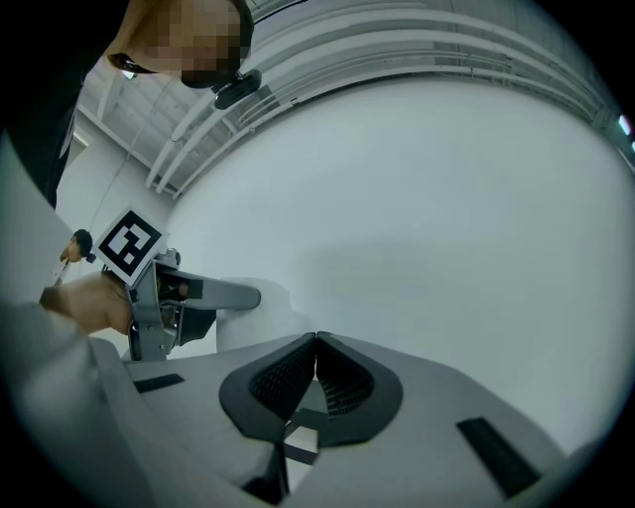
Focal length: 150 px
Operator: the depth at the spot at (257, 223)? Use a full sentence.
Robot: The spot at (257, 223) appears at a camera distance of 0.400 metres.
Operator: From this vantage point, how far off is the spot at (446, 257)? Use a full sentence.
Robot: The distance from the camera to the spot at (446, 257) is 0.182 metres.
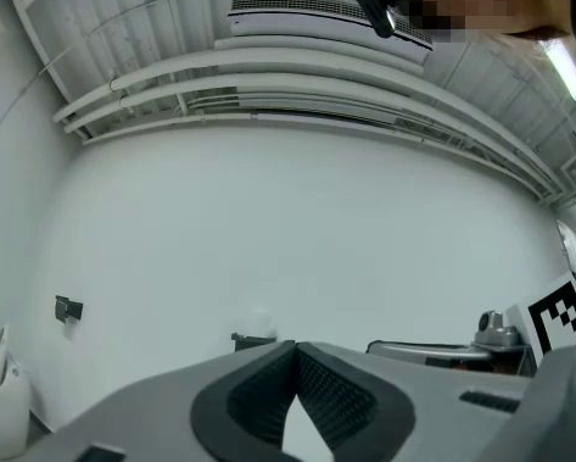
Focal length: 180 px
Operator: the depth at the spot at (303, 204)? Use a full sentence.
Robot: The spot at (303, 204) appears at a camera distance of 1.032 metres.
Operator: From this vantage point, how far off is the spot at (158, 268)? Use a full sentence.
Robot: The distance from the camera to the spot at (158, 268) is 0.841 metres.
